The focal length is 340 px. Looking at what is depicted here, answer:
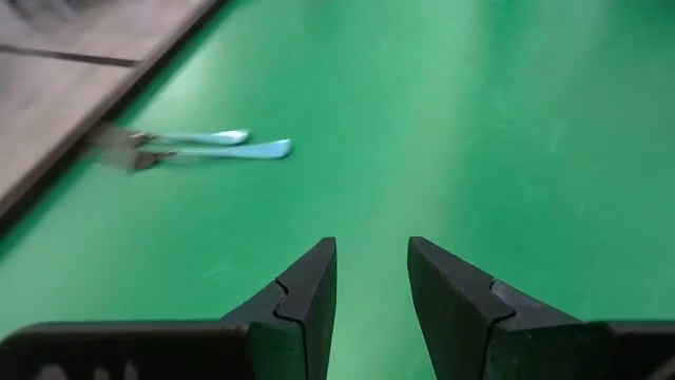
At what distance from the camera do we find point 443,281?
77 mm

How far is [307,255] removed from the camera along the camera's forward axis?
3.57 inches

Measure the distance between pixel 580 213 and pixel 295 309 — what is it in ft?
0.80

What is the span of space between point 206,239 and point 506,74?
1.017 feet

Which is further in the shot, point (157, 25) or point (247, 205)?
point (157, 25)

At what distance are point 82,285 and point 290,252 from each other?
178 mm

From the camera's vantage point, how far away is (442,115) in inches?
12.09

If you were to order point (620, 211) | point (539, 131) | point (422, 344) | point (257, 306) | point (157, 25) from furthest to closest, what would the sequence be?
point (157, 25)
point (539, 131)
point (620, 211)
point (422, 344)
point (257, 306)

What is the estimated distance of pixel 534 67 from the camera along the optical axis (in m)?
0.32

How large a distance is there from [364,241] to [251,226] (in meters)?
0.09

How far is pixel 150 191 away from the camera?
1.056ft

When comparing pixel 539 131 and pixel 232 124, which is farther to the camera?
pixel 232 124

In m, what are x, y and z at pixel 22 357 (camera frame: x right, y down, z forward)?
(-0.034, 0.017, 0.036)

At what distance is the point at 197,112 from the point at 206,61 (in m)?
0.09

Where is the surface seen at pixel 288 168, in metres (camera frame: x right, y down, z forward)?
(-0.047, -0.022, 0.306)

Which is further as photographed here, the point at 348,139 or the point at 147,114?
the point at 147,114

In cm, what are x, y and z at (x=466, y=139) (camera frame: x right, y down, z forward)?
(10.6, -4.5, 28.7)

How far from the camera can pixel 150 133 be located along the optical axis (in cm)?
37.0

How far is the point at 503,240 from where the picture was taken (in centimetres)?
23.3

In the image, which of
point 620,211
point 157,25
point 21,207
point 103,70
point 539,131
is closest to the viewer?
point 620,211

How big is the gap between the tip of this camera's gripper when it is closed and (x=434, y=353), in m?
0.04

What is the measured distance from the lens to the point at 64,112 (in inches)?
77.84

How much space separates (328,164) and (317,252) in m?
0.21

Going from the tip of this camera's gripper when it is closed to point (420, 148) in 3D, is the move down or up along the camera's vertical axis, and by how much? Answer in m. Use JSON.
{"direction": "up", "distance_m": 0.057}

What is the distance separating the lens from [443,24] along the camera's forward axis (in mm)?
382

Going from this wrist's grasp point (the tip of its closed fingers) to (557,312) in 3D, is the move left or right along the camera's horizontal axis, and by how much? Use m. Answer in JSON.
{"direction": "right", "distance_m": 0.029}

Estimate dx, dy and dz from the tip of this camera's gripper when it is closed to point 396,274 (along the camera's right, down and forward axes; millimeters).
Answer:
(28, 37, 124)
